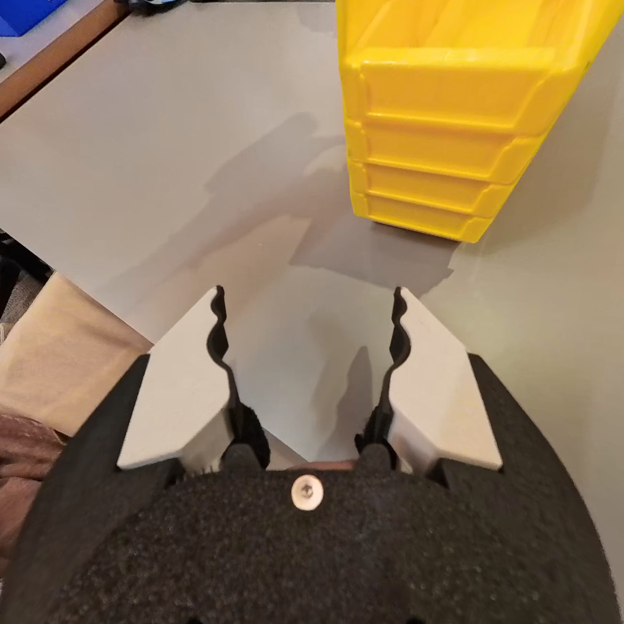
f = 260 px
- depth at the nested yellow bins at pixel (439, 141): 5.6 in
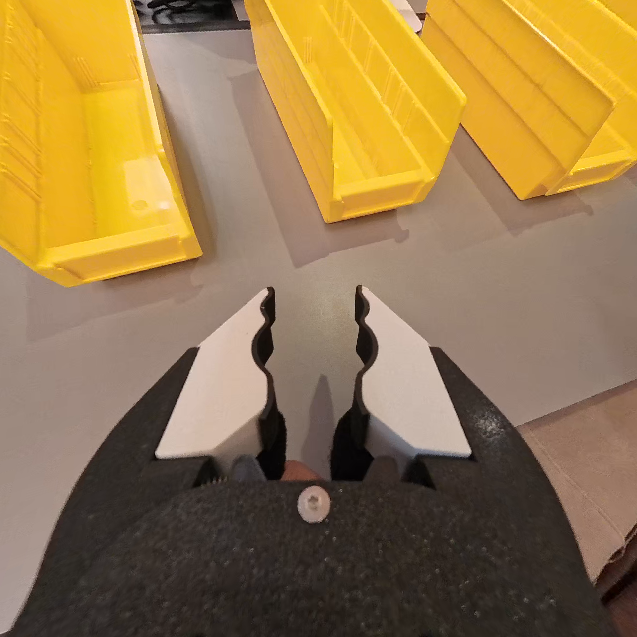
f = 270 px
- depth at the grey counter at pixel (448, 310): 9.4 in
